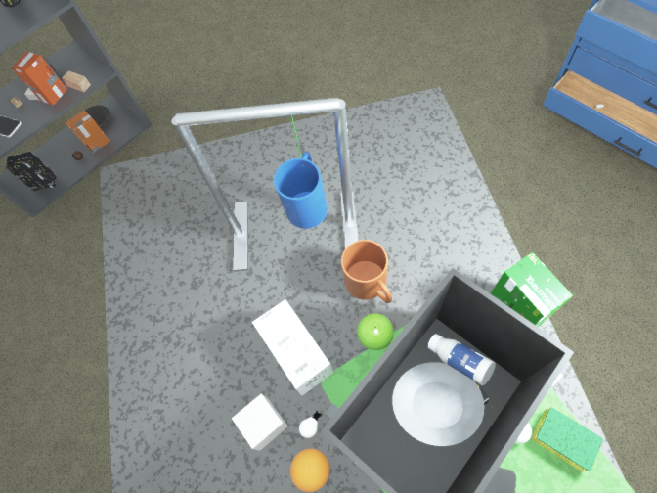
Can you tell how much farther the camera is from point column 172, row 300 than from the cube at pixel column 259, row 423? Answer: around 17.5 cm
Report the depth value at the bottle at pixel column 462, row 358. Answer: around 77.2 cm
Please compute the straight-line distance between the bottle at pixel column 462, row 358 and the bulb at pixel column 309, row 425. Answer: around 28.3 cm
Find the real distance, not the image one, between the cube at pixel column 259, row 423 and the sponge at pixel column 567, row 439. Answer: around 50.4 cm
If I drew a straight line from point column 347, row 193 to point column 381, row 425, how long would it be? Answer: around 41.6 cm
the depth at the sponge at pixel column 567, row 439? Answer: around 76.0 cm
